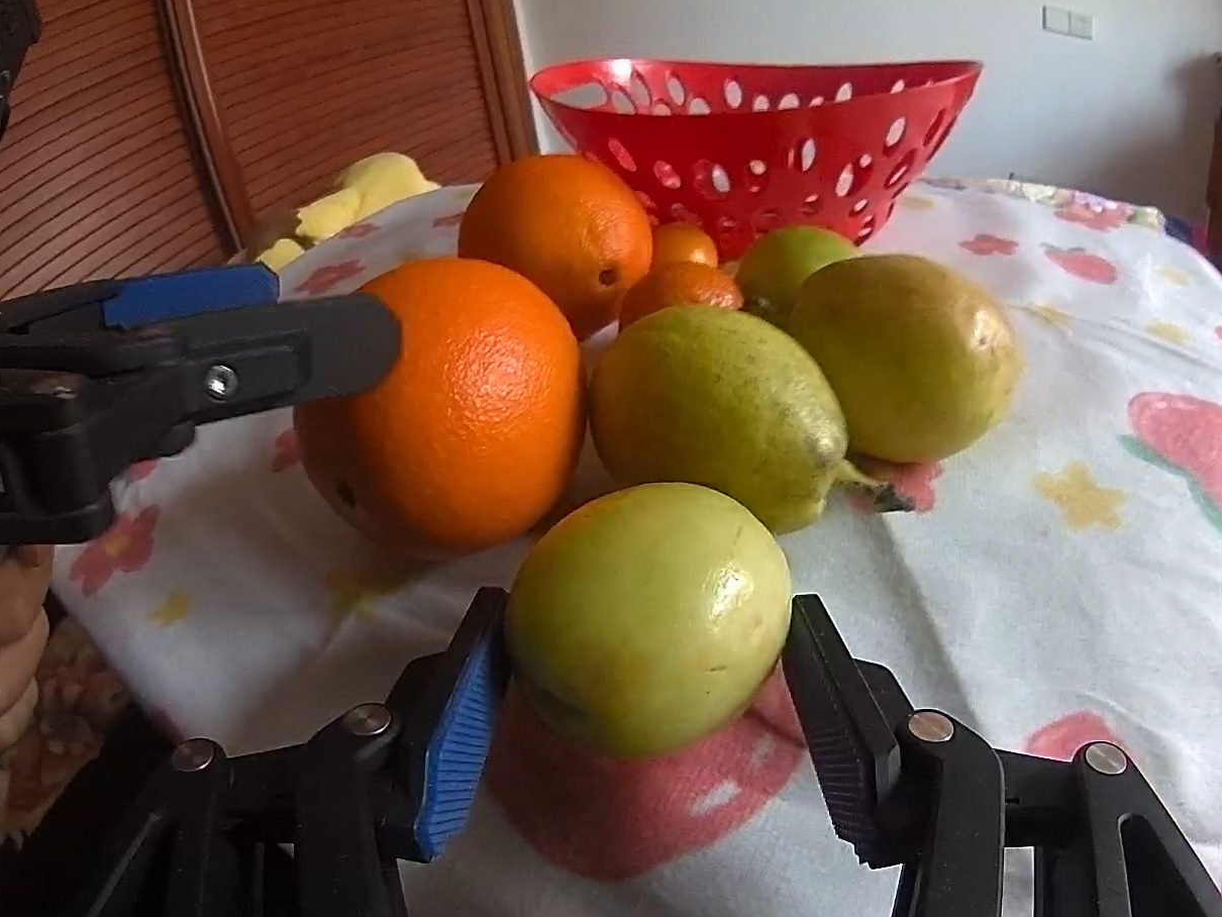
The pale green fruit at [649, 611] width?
Probably around 0.048 m.
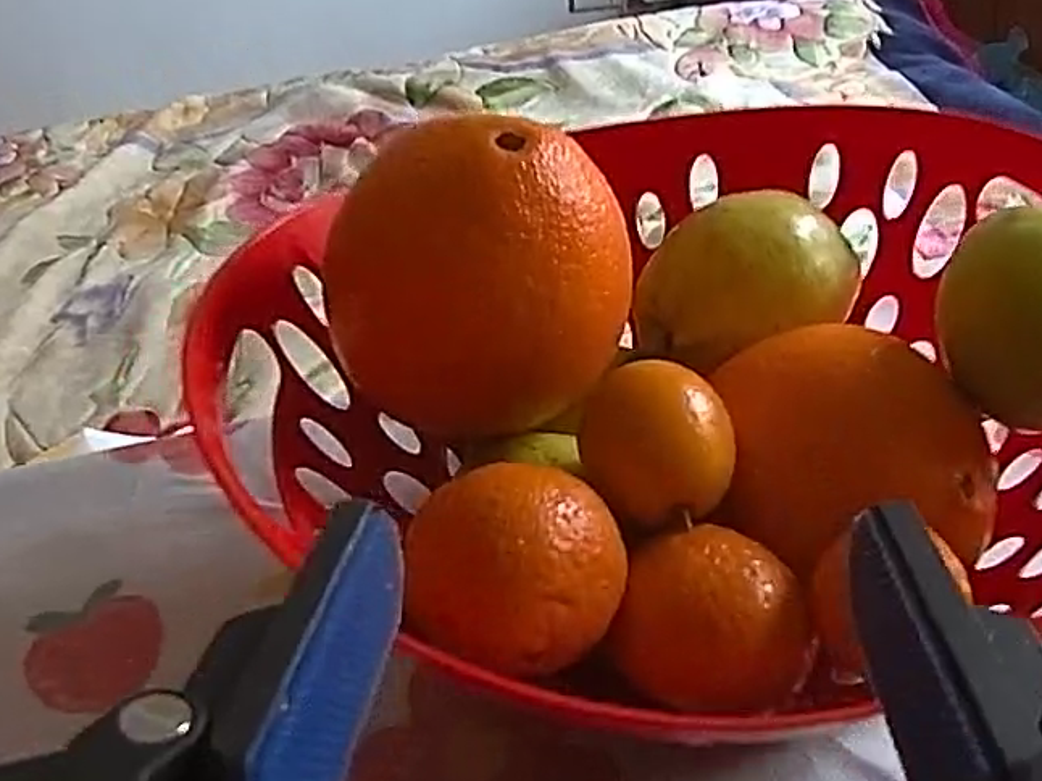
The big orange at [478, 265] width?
Probably around 0.074 m.
